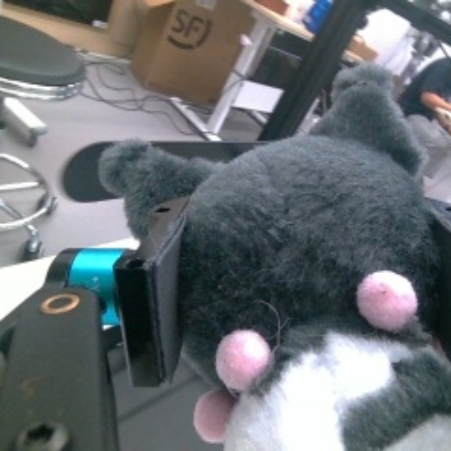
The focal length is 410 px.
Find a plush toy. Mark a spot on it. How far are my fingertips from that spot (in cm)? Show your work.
Where the fingertips would meet: at (301, 252), depth ≈ 11.4 cm
Plush toy: at (309, 260), depth ≈ 8.4 cm
Forward = object depth − fingertip depth = 8.4 − 11.4 = -3.0 cm
Right of the fingertips ≈ -0.1 cm
Down from the fingertips ≈ 0.0 cm
Straight-line distance = √(forward² + right² + down²) = √((-3.0)² + (-0.1)² + 0.0²) = 3.0 cm
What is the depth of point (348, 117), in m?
0.114
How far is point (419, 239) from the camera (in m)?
0.090
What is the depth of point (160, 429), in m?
0.267
